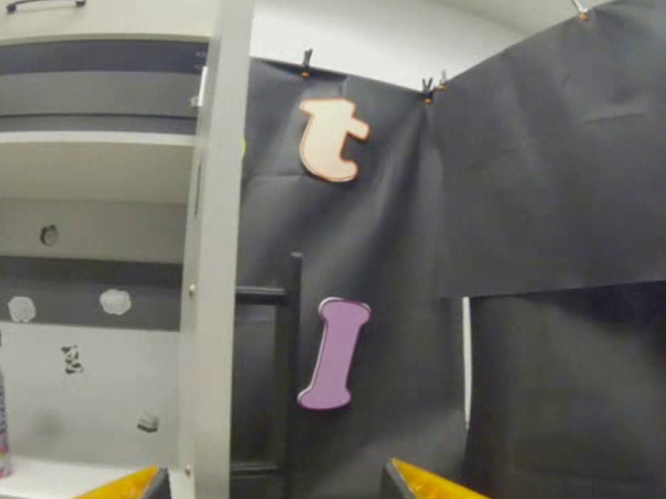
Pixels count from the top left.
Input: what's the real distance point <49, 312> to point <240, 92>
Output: distance from point <49, 312> to point <240, 92> is roughly 54.0cm
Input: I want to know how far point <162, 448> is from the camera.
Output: The estimated depth of point <162, 448> from the camera is 54.4cm.
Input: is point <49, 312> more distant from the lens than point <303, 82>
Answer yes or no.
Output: No
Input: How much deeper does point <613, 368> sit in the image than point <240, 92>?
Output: The additional distance from the camera to point <613, 368>, beyond point <240, 92>, is 50.5cm.
